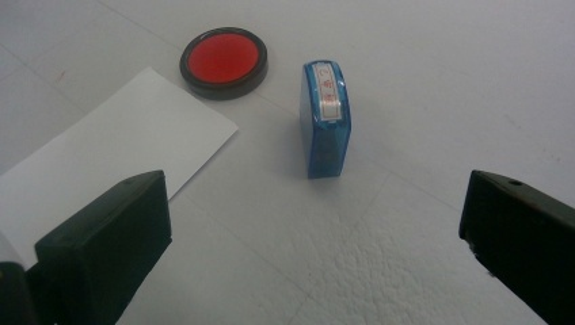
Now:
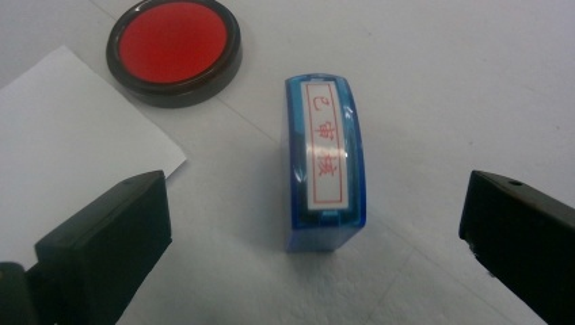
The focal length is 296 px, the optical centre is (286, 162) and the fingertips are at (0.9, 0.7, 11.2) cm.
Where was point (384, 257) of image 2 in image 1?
[371, 178]
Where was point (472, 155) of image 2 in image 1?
[427, 116]
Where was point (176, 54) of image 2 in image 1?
[226, 65]
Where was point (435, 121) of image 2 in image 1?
[401, 96]
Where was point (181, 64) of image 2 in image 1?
[230, 71]
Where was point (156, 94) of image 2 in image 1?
[214, 90]
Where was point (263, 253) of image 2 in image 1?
[293, 180]
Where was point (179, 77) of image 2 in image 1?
[229, 79]
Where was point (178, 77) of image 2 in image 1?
[228, 79]
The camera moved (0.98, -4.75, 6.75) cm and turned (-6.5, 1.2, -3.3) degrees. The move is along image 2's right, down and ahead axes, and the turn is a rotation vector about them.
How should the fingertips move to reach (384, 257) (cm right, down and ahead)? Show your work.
Match in image 1: (371, 178)
Lens distortion: small
Without the rotation = (371, 178) rotated by (6.5, -1.2, 3.3) degrees = (364, 149)
Shift in y = 149 - 257 = -108 px
Pixels from centre = 149 - 162 = -13 px
Depth = (focal length * move down - pixels from centre * move ahead) / shift = (296 * (-4.75) - (-13) * 6.75) / (-108) = (-1406 - (-87.75)) / (-108) = -1318.25 / (-108) = 12.2 cm
Right of the camera = (x - centre x) * depth / focal length = (384 - 286) * 12.2 / 296 = 4.0 cm
Down from the camera = (y - centre y) * depth / focal length = (257 - 162) * 12.2 / 296 = 3.9 cm
From the fingertips = (right, down, depth) - fingertips = (4.0, 3.9, 12.2) - (0.9, 0.7, 11.2) = (3.1, 3.2, 1.0) cm
Between the fingers? no
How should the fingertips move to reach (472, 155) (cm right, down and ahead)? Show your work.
Match in image 1: (427, 116)
Lens distortion: small
Without the rotation = (427, 116) rotated by (6.5, -1.2, 3.3) degrees = (426, 90)
Shift in y = 90 - 155 = -65 px
Pixels from centre = 90 - 162 = -72 px
Depth = (focal length * move down - pixels from centre * move ahead) / shift = (296 * (-4.75) - (-72) * 6.75) / (-65) = (-1406 - (-486)) / (-65) = -920 / (-65) = 14.2 cm
Right of the camera = (x - centre x) * depth / focal length = (472 - 286) * 14.2 / 296 = 8.9 cm
Down from the camera = (y - centre y) * depth / focal length = (155 - 162) * 14.2 / 296 = -0.3 cm
From the fingertips = (right, down, depth) - fingertips = (8.9, -0.3, 14.2) - (0.9, 0.7, 11.2) = (8.0, -1.0, 3.0) cm
Between the fingers? no
